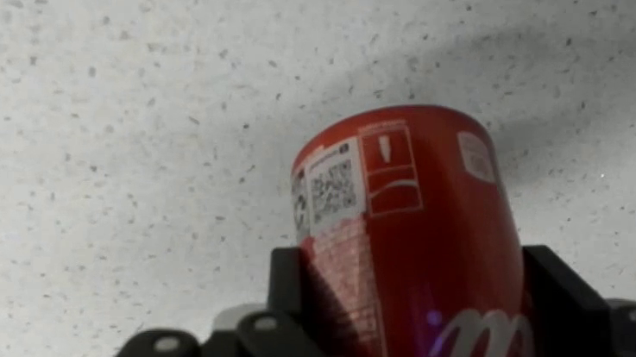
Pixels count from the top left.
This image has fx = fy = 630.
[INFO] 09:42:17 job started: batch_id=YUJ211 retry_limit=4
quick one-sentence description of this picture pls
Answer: A red cylindrical container with a QR code and white lettering sits between black gripper jaws, against a pale speckled surface.
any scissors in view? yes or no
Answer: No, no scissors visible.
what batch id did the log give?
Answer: The batch id is YUJ211.
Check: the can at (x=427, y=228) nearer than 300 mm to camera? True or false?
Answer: true
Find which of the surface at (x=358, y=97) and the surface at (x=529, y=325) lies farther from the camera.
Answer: the surface at (x=358, y=97)
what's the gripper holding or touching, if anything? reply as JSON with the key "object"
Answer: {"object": "red cylindrical container with a printed label"}
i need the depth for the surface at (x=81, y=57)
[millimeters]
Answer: 188 mm
